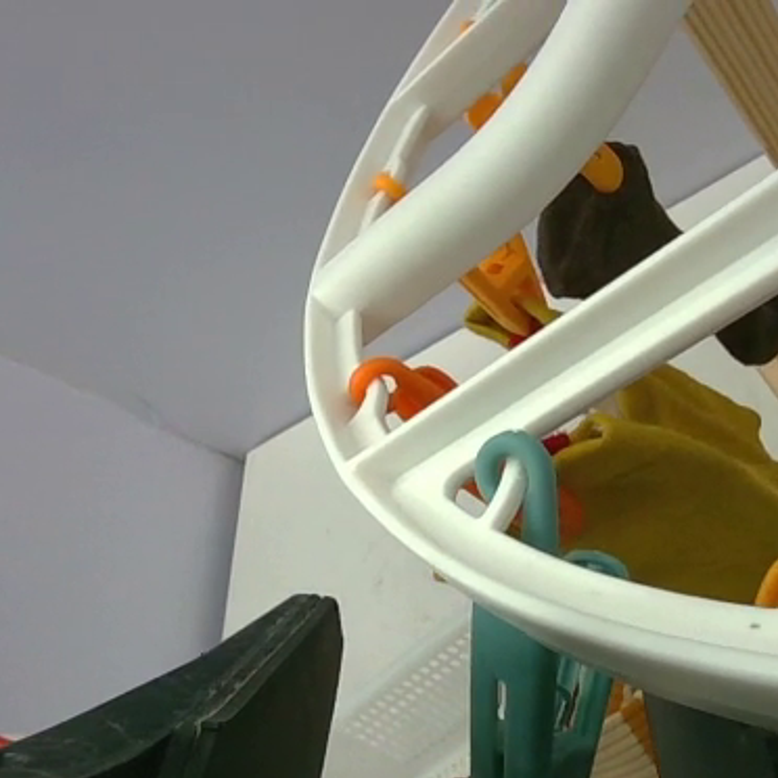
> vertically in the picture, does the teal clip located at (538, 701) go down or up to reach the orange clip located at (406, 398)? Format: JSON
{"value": "up"}
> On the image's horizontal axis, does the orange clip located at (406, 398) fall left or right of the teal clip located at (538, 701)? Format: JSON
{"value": "left"}
